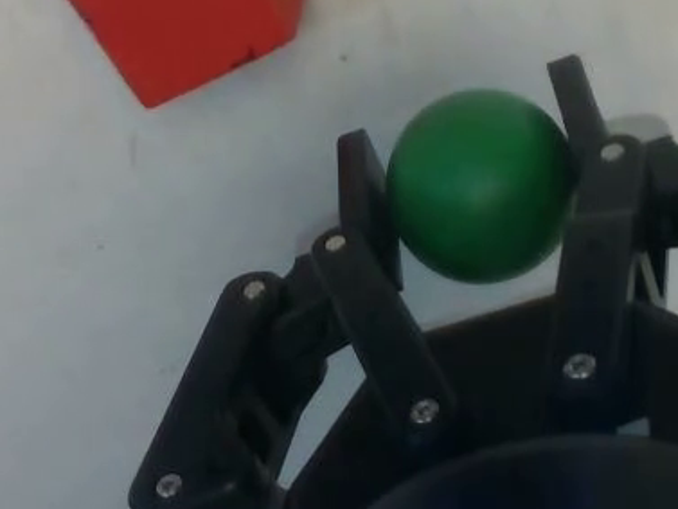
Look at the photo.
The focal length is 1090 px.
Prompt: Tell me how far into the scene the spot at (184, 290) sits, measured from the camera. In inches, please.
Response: 16.3 in

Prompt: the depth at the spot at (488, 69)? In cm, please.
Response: 35.1 cm

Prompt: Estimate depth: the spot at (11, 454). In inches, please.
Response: 18.6 in

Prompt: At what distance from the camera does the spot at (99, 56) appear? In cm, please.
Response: 35.7 cm

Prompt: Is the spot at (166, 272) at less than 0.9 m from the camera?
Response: yes

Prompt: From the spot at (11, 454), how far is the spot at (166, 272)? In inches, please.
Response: 5.1 in

